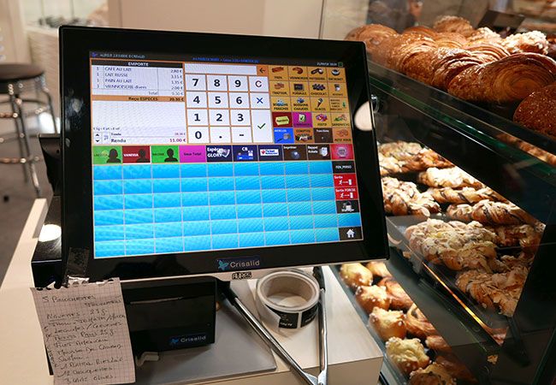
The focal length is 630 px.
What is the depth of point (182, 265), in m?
0.72
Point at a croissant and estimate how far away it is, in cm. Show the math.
Position in the image: (451, 65)
Edge pixels: (432, 77), (471, 53)
Apparent span = sqrt((471 - 432)**2 + (77 - 53)**2) = 46 px
Real span ~ 6.5 cm
Distance from the camera = focal length * real span / apparent span = 630 * 6.5 / 46 = 89.0 cm
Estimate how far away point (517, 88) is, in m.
0.78
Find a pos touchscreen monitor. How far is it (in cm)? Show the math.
Position in the image: (214, 155)
Edge pixels: (62, 137), (378, 173)
Apparent span = sqrt((378 - 62)**2 + (173 - 137)**2) = 318 px
Real span ~ 37.3 cm
Distance from the camera = focal length * real span / apparent span = 630 * 37.3 / 318 = 73.9 cm
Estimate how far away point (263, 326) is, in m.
0.82
